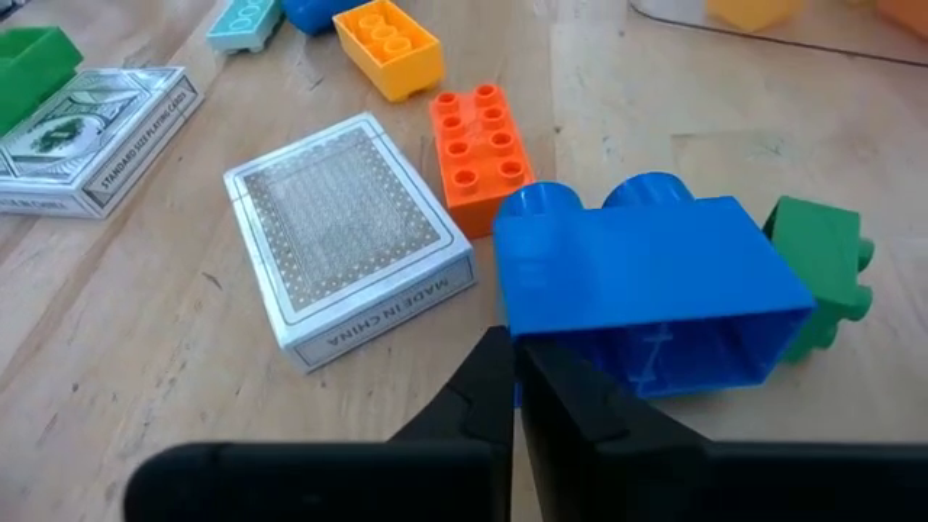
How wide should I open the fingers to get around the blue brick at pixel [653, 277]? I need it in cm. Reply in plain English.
I'd estimate 6 cm.
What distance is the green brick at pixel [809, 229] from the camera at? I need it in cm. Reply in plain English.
Around 12 cm.
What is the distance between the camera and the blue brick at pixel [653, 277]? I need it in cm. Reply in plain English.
I'd estimate 11 cm.
